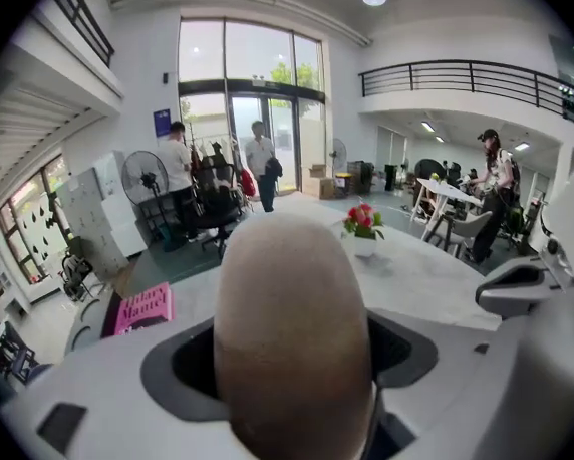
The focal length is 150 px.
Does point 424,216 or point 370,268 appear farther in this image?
point 424,216

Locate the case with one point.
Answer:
(291,343)

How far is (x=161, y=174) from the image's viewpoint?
170.1 centimetres

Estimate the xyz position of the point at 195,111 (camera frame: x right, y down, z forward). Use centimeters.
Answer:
(-174.4, -224.6, 224.1)

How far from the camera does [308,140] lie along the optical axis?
3.694 m

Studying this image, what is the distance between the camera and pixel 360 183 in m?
3.910

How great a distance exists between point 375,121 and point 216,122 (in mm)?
4947

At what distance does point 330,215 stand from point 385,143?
14.291ft

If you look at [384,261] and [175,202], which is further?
[175,202]

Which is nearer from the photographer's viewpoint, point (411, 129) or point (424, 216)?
point (424, 216)

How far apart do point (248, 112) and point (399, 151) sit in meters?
5.398

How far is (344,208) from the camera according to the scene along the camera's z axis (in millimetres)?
3006

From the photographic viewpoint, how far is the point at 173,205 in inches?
83.88

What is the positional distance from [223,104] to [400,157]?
6030 millimetres

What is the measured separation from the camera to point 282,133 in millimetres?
3379

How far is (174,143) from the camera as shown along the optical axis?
63.10 inches

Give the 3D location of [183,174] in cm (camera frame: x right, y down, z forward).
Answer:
(-143.0, -77.9, 182.0)

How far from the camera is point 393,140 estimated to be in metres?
4.363
